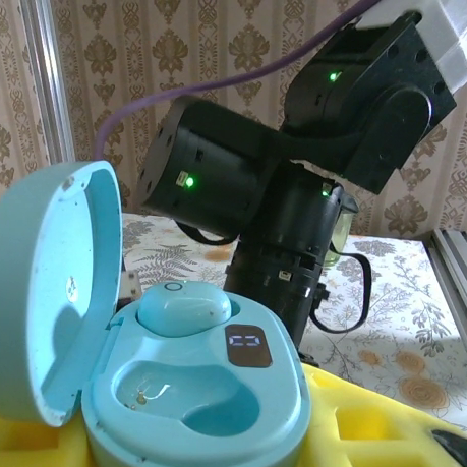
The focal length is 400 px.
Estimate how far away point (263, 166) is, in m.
0.224
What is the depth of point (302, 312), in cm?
23.6
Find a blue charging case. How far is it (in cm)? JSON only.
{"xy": [186, 386], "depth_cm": 6.9}
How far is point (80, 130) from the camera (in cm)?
82.5
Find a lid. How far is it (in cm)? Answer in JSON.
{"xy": [31, 249], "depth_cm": 4.9}
